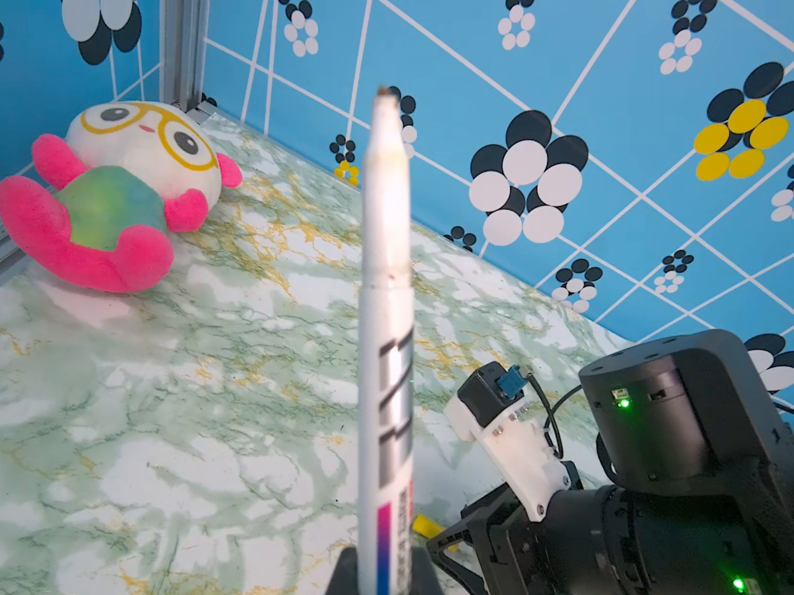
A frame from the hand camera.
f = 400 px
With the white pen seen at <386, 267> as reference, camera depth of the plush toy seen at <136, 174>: farther.
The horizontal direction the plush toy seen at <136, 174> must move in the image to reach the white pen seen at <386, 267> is right.
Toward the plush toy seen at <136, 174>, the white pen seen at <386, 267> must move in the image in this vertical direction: up.
